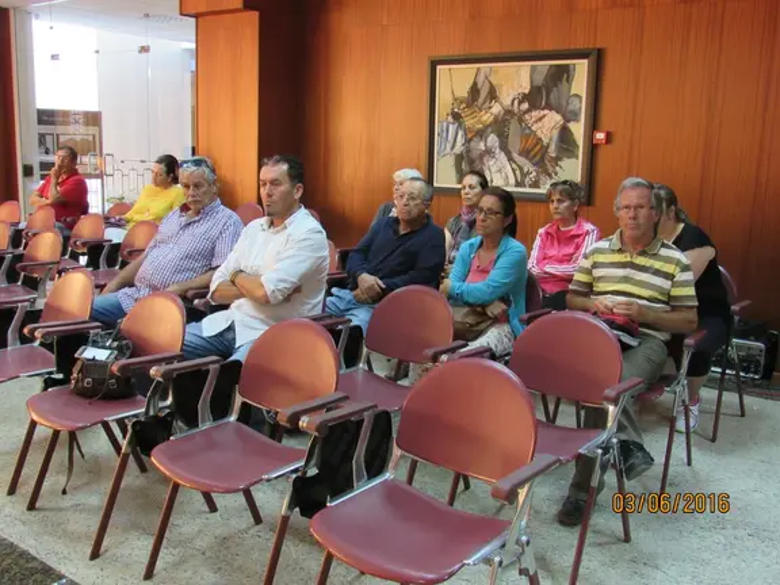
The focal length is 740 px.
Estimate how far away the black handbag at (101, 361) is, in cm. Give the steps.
Endpoints: (102, 329), (102, 399)
Physical span: about 26.5 cm
Span in pixels = 399 - 329 = 70 px
Distance from the camera = focal length * physical span / span in pixels = 740 * 26.5 / 70 = 280.1 cm
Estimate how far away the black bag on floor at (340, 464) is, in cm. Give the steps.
Endpoints: (292, 489), (392, 426)
Physical span: about 34.5 cm
Span in pixels = sqrt((392 - 292)^2 + (489 - 426)^2) = 118 px
Distance from the camera = focal length * physical span / span in pixels = 740 * 34.5 / 118 = 216.4 cm
